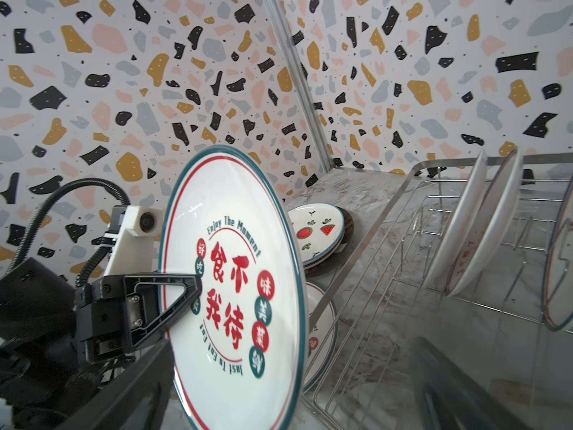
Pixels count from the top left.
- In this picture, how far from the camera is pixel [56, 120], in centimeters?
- Estimated at 53 cm.
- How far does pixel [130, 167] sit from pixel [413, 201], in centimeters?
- roughly 68 cm
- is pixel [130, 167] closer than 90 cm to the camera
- Yes
